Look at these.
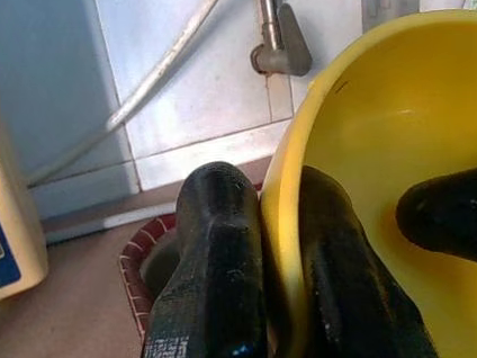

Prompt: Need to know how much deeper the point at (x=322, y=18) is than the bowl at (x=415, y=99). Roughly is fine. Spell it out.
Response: thirty-eight centimetres

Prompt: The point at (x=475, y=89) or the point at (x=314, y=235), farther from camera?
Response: the point at (x=475, y=89)

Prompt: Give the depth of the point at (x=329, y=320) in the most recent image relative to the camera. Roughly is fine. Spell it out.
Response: six centimetres

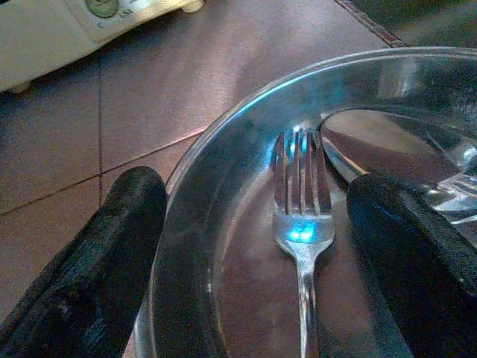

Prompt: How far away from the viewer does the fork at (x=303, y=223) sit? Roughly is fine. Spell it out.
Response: eleven centimetres

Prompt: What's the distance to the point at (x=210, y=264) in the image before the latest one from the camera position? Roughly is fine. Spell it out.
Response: six centimetres

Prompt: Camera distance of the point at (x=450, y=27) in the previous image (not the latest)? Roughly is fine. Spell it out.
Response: eleven centimetres

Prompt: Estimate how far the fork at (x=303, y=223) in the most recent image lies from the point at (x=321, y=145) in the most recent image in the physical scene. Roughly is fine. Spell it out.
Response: four centimetres

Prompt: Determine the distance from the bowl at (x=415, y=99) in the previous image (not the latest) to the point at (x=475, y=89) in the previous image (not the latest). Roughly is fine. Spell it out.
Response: two centimetres

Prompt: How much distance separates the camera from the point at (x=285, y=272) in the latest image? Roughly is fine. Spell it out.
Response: eleven centimetres

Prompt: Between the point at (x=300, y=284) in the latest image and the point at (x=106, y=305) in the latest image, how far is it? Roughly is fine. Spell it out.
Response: seven centimetres

